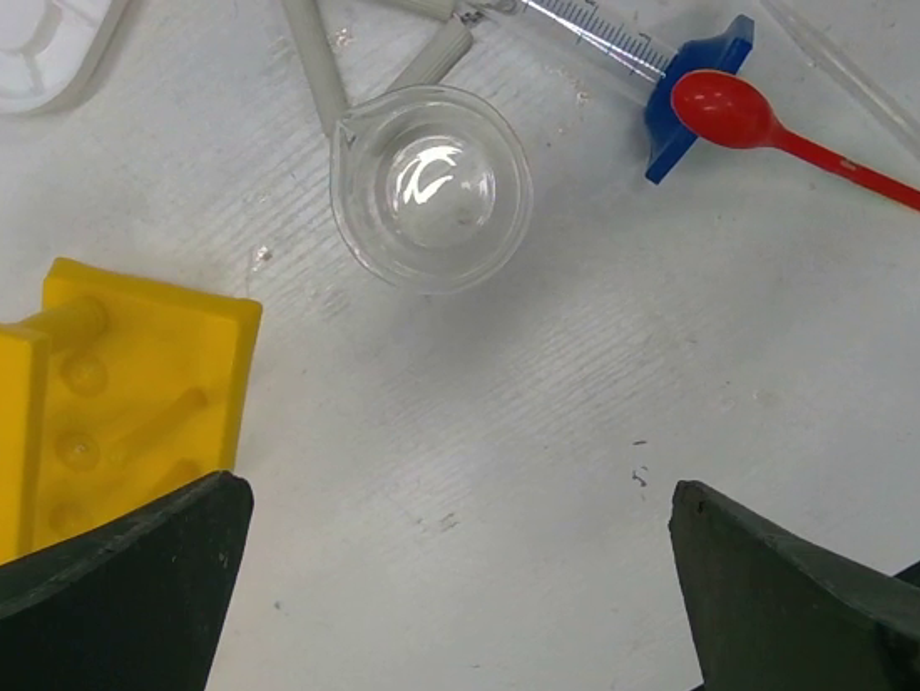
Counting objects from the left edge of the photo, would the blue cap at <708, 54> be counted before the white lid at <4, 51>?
no

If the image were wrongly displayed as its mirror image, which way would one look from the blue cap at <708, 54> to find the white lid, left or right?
right

